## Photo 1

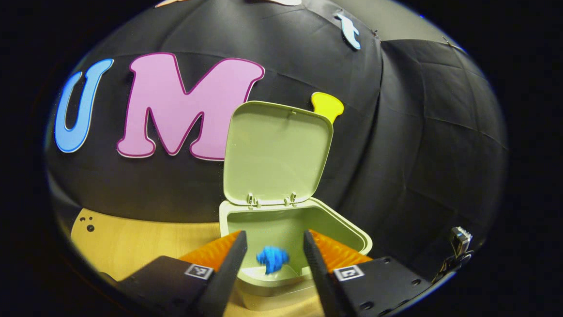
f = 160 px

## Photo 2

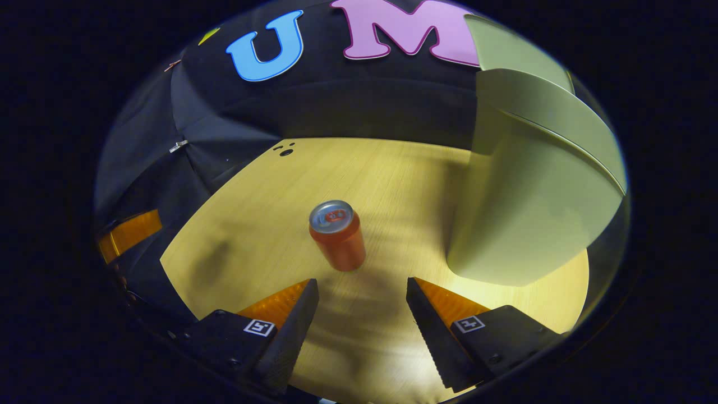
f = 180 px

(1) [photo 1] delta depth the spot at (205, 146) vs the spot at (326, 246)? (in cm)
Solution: 25.3
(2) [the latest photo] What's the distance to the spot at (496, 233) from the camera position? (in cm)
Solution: 14.7
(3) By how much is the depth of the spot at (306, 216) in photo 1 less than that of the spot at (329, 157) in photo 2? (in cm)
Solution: 21.4
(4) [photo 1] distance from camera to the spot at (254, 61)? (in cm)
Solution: 31.7
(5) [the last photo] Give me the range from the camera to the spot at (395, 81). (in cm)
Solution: 34.8
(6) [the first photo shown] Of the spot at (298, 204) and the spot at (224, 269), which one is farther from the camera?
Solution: spot at (298, 204)
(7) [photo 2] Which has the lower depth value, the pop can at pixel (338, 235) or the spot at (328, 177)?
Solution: pop can at pixel (338, 235)
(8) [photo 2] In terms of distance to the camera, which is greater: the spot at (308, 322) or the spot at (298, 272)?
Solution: spot at (298, 272)
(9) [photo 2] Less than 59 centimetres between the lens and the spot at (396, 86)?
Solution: Yes
